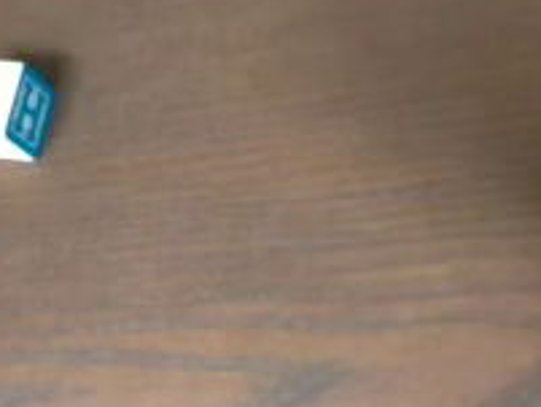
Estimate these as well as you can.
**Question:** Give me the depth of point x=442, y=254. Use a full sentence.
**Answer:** The distance from the camera to point x=442, y=254 is 30.2 cm.

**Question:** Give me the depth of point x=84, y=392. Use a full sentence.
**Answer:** The distance from the camera to point x=84, y=392 is 31.2 cm.

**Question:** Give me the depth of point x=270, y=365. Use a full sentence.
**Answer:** The distance from the camera to point x=270, y=365 is 30.3 cm.

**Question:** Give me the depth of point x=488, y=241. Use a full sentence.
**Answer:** The distance from the camera to point x=488, y=241 is 30.0 cm.

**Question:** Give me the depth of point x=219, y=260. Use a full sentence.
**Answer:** The distance from the camera to point x=219, y=260 is 31.6 cm.

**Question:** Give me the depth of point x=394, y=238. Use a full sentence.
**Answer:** The distance from the camera to point x=394, y=238 is 30.7 cm.

